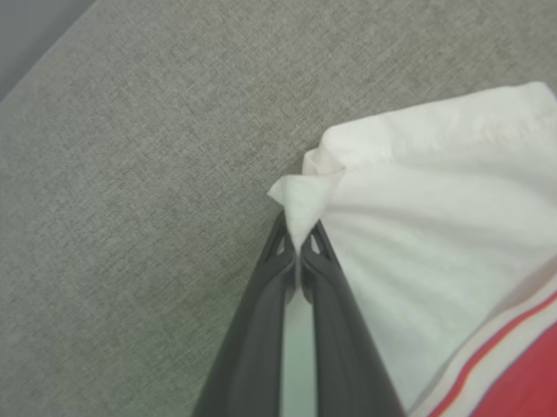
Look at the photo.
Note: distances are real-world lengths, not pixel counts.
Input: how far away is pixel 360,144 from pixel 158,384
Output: About 0.121 m, straight-line.
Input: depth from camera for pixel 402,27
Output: Close to 0.100 m.
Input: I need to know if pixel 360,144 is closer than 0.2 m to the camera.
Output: yep
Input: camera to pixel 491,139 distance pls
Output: About 0.095 m.
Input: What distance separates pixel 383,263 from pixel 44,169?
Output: About 0.144 m.
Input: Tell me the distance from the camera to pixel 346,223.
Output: 0.102 m, roughly.
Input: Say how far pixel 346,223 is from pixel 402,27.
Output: I get 0.076 m.
